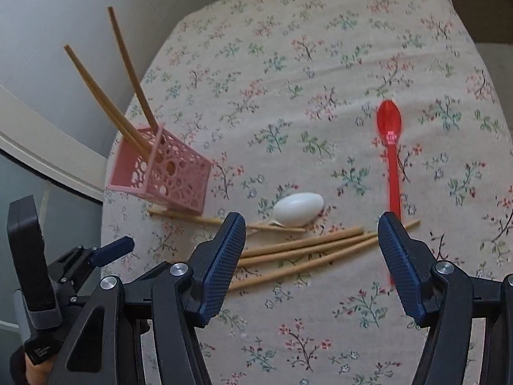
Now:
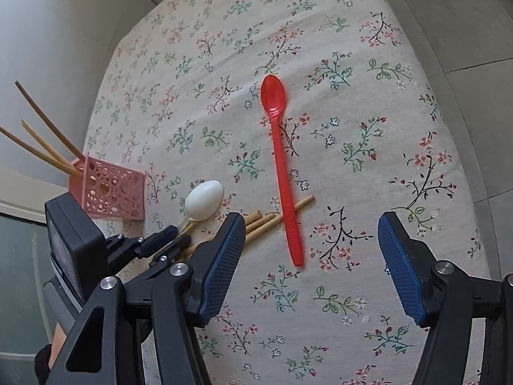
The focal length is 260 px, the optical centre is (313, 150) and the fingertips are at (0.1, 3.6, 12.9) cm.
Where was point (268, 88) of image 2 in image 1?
[387, 112]
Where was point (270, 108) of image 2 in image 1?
[387, 132]
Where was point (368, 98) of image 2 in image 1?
[472, 143]
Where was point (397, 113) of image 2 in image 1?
[493, 161]
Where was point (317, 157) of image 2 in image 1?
[426, 186]
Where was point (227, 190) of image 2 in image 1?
[326, 201]
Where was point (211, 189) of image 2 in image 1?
[309, 197]
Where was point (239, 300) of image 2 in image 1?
[317, 314]
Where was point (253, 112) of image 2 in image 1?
[364, 130]
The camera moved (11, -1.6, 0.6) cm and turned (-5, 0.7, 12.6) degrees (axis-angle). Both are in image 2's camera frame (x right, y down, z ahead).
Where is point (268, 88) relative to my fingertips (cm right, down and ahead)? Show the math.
Match in image 1: (387, 112)
Lens distortion: small
Corrected for the turn = (387, 112) rotated by (5, -0.7, -12.6) degrees = (372, 74)
Parallax in x = 372 − 268 = 104 px
Pixels from centre = 372 − 313 = 59 px
Depth = (focal length × move right − pixels from centre × move ahead) / parallax = (260 × 11 − 59 × 0.6) / 104 = (2860 − 35.4) / 104 = 2824.6 / 104 = 27.2 cm
Right of the camera ≈ -4.8 cm
Down from the camera ≈ -6.7 cm
From the fingertips = (right, down, depth) − fingertips = (-4.8, -6.7, 27.2) − (0.1, 3.6, 12.9) = (-4.9, -10.3, 14.3) cm
Would the fingertips close on that exact spot? no
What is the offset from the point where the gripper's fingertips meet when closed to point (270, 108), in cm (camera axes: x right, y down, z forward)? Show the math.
Match in image 1: (387, 132)
Lens distortion: small
Corrected for the turn = (387, 132) rotated by (5, -0.7, -12.6) degrees = (376, 94)
Parallax in x = 376 − 270 = 106 px
Pixels from centre = 376 − 313 = 63 px
Depth = (focal length × move right − pixels from centre × move ahead) / parallax = (260 × 11 − 63 × 0.6) / 106 = (2860 − 37.8) / 106 = 2822.2 / 106 = 26.6 cm
Right of the camera = (x − centre x) × depth / focal length = (270 − 313) × 26.6 / 260 = -4.4 cm
Down from the camera = (y − centre y) × depth / focal length = (108 − 150) × 26.6 / 260 = -4.3 cm
From the fingertips = (right, down, depth) − fingertips = (-4.4, -4.3, 26.6) − (0.1, 3.6, 12.9) = (-4.5, -7.9, 13.7) cm
Would the fingertips close on that exact spot? no
